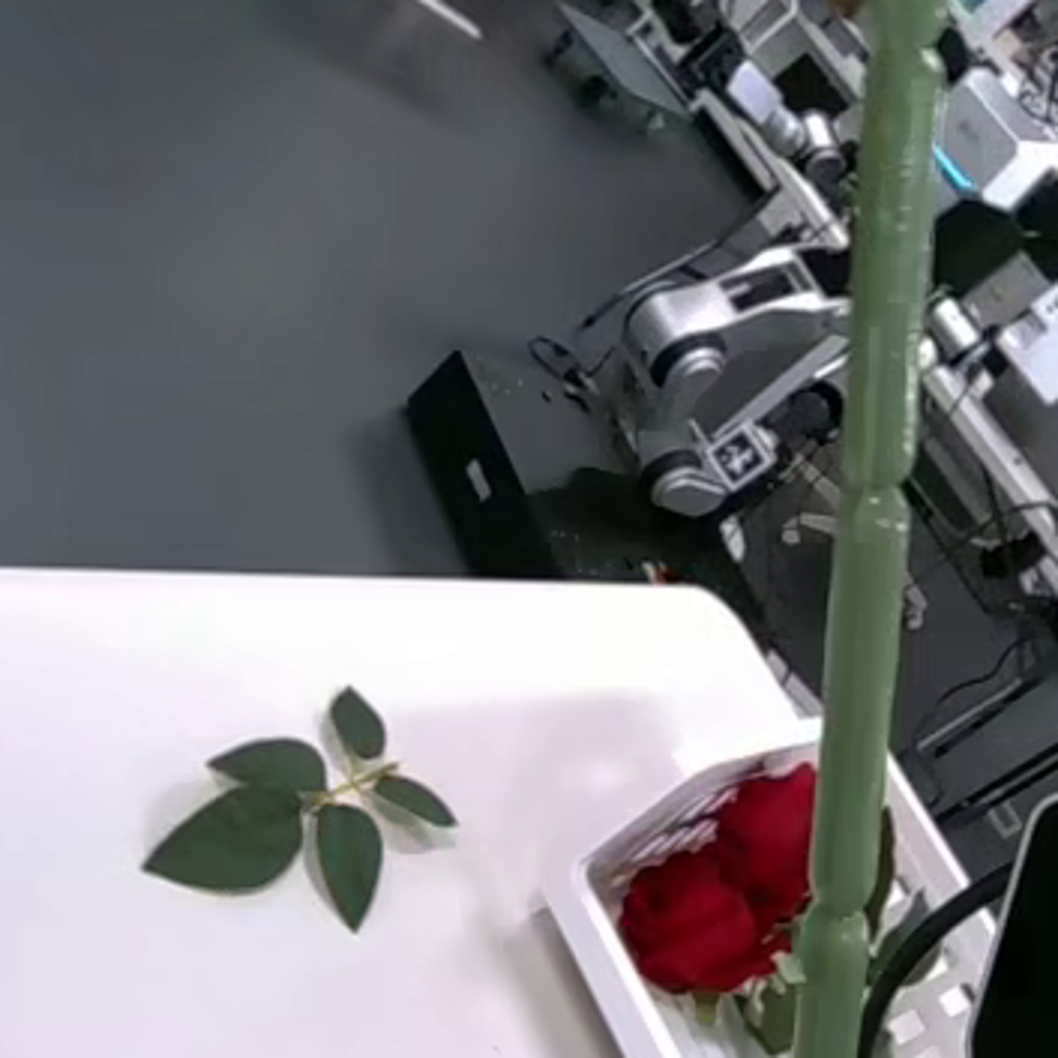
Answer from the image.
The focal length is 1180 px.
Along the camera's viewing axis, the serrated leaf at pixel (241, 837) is 488 millimetres out.
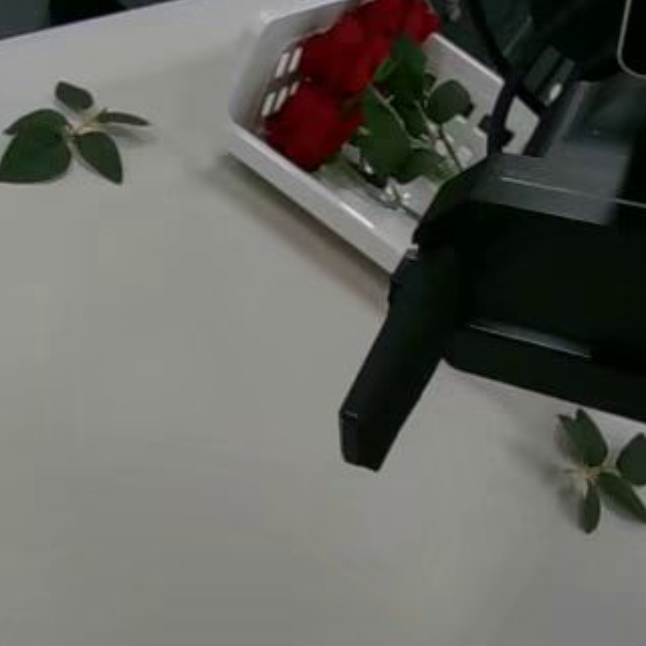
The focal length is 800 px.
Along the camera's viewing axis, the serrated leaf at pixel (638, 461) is 649 millimetres out.
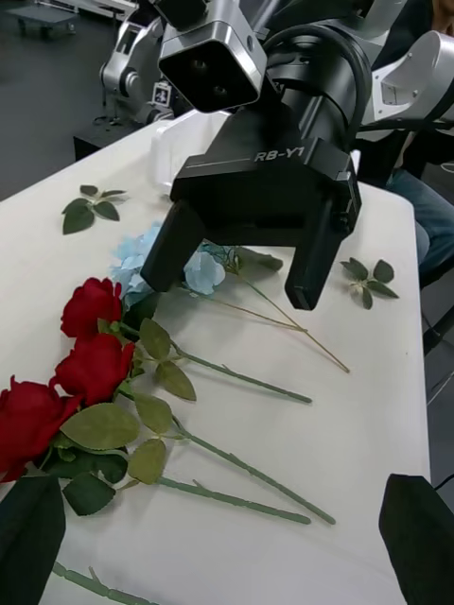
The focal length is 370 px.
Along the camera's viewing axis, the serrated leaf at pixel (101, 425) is 347 millimetres out.
